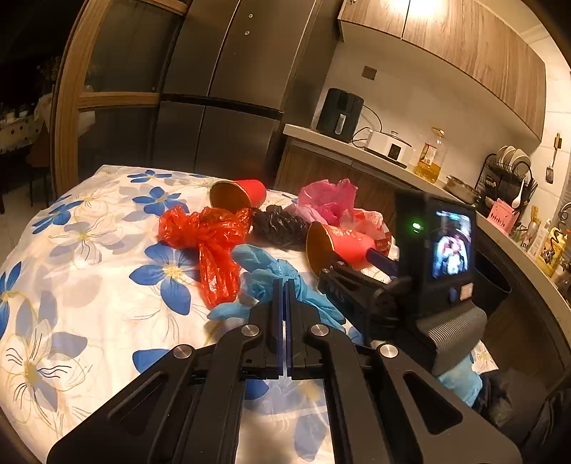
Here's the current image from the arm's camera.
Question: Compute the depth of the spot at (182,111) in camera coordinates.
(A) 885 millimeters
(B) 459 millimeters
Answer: (A) 885 millimeters

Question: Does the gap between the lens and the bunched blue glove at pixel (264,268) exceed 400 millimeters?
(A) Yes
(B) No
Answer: (B) No

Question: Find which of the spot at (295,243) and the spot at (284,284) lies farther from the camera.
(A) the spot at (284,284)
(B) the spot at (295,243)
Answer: (B) the spot at (295,243)

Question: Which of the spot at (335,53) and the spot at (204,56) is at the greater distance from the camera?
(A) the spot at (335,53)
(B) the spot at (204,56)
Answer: (A) the spot at (335,53)

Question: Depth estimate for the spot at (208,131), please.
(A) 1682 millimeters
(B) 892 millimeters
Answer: (B) 892 millimeters

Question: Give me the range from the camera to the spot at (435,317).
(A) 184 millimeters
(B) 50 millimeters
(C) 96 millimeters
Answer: (C) 96 millimeters

